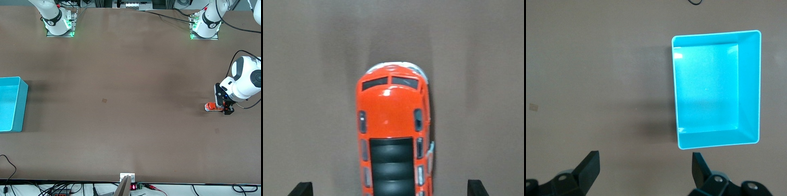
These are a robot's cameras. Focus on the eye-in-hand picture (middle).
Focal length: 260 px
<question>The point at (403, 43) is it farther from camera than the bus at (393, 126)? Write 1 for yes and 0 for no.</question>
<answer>1</answer>
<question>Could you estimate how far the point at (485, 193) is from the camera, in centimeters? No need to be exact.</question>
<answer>around 13 cm</answer>
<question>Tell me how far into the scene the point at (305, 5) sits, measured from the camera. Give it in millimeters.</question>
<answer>around 188 mm</answer>
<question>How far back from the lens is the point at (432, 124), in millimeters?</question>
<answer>around 201 mm</answer>
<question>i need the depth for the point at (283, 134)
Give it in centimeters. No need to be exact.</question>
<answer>around 21 cm</answer>
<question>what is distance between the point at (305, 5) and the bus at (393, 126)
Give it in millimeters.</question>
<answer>around 109 mm</answer>
